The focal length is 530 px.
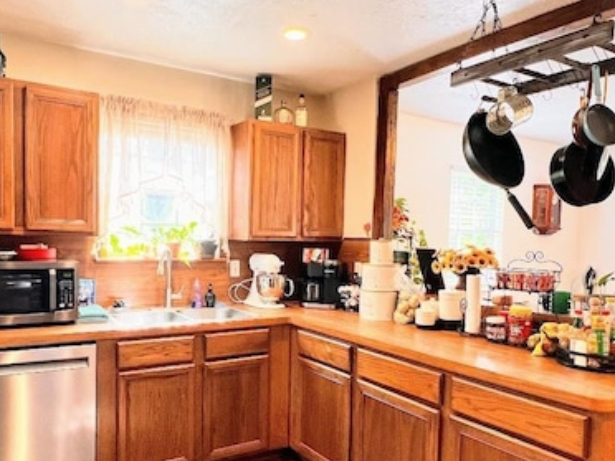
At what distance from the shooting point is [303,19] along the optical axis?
270cm

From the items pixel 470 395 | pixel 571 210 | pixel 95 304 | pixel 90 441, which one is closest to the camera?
pixel 470 395

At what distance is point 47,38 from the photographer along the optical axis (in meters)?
2.98

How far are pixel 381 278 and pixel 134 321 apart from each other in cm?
141

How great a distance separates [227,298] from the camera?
361 centimetres

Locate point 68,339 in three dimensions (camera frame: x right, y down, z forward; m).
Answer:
(-1.13, 0.52, 2.39)

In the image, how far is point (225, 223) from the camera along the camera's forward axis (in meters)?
3.62

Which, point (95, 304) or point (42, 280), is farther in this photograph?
point (95, 304)

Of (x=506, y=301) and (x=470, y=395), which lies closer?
(x=470, y=395)

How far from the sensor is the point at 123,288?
3235 millimetres

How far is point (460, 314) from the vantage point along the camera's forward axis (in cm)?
273

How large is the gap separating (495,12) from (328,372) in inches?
77.0

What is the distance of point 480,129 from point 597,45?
838mm

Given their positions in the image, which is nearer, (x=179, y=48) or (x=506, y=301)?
(x=506, y=301)

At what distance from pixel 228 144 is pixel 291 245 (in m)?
0.87

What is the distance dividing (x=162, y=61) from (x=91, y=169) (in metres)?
0.98

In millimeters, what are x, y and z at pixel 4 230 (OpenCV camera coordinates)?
(-1498, 3, 2523)

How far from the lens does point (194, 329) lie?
274cm

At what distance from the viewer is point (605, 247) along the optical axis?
6.36m

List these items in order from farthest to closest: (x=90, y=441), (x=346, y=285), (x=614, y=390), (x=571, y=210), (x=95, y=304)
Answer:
(x=571, y=210)
(x=346, y=285)
(x=95, y=304)
(x=90, y=441)
(x=614, y=390)

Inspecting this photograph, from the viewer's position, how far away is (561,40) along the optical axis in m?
1.98

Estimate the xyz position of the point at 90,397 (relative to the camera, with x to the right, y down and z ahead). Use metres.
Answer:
(-1.05, 0.81, 2.44)

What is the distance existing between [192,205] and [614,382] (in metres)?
2.59
